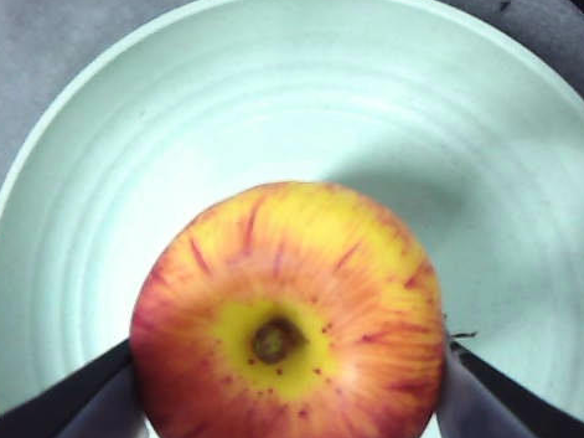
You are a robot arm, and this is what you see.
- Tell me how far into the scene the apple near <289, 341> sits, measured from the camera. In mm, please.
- 109 mm.
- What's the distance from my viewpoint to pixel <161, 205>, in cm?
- 19.4 cm.
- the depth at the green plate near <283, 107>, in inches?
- 7.3 in.
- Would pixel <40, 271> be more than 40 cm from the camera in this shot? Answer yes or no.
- No.
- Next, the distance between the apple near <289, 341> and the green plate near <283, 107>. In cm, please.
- 9.7 cm.
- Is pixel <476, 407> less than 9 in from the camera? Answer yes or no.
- Yes.
